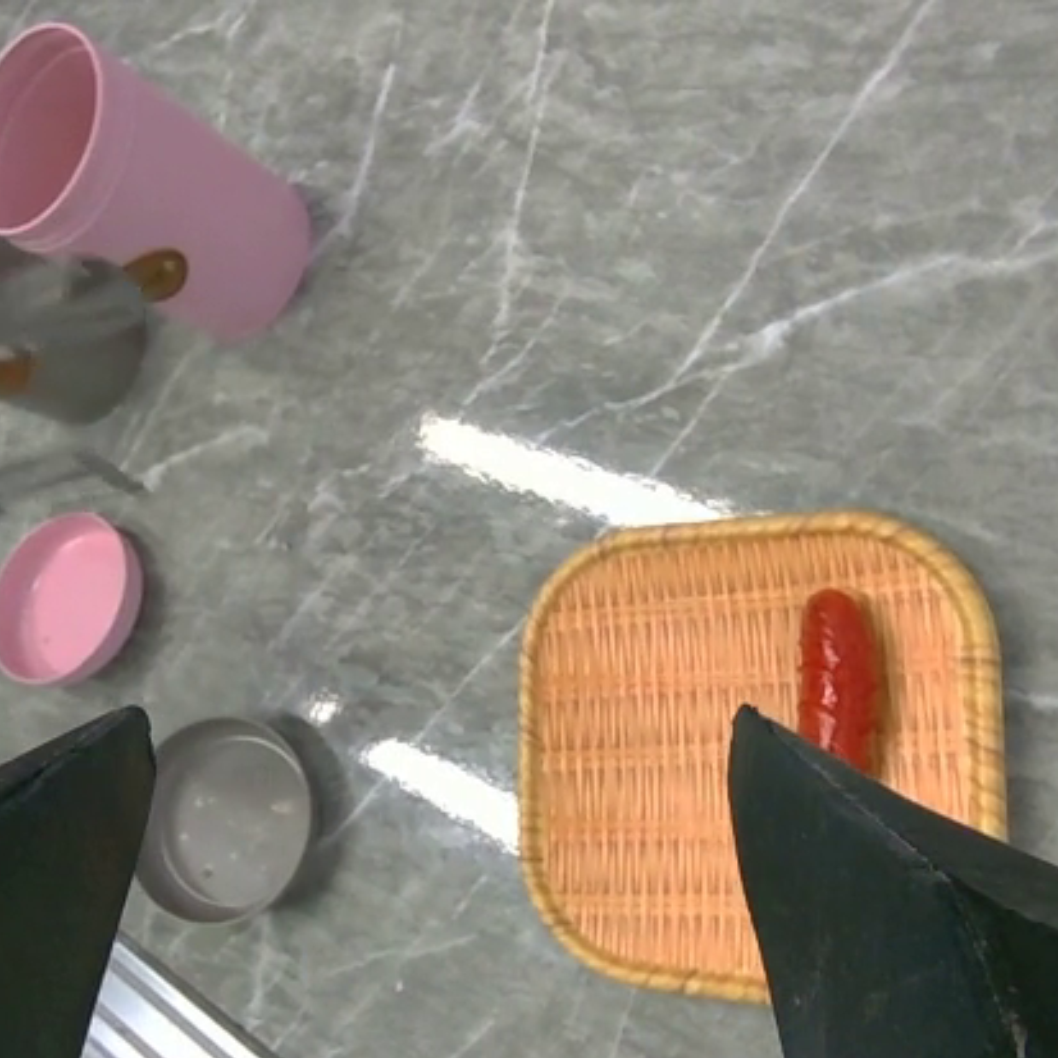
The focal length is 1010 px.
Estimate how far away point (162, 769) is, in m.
0.57
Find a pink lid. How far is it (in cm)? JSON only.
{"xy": [62, 598], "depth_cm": 65.0}
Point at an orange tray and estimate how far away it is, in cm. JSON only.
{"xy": [657, 772], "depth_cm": 44.9}
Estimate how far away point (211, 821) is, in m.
0.57
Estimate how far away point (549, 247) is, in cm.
51.5
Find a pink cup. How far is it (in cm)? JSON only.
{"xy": [147, 193], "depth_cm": 49.2}
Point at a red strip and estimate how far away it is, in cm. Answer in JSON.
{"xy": [836, 672], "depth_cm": 39.3}
